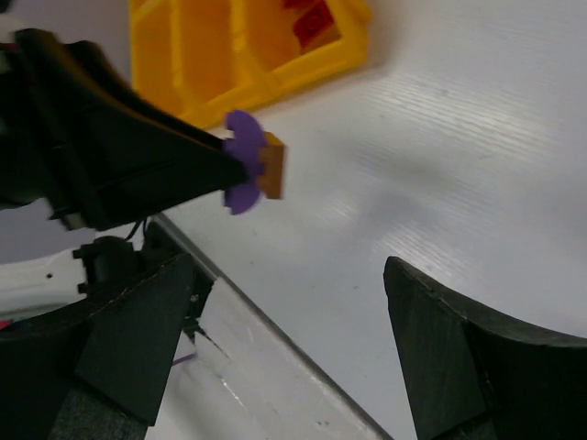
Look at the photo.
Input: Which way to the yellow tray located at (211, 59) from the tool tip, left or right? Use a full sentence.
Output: Horizontally, the yellow tray is offset from the gripper to the left.
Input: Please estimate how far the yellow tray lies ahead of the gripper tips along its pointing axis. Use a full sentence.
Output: Along the gripper's pointing direction, the yellow tray lies ahead of the fingertips by 39.8 centimetres.
